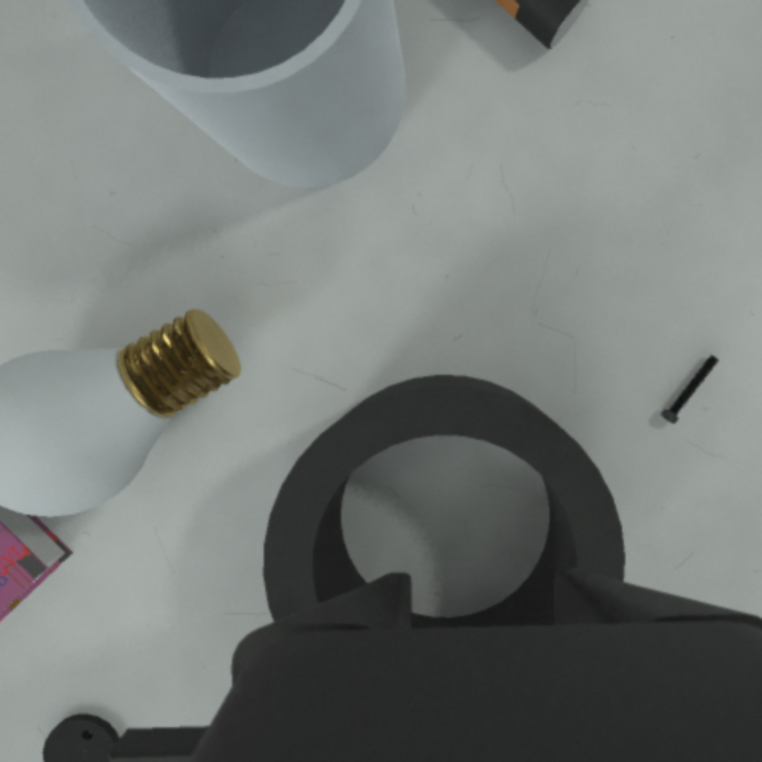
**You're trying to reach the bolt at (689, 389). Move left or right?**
right

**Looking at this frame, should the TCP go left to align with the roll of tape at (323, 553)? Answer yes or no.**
yes

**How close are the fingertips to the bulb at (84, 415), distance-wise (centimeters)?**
~12 cm

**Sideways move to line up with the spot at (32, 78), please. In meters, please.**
left: 0.15 m

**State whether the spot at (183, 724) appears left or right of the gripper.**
left

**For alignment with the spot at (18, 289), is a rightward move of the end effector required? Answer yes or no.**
no

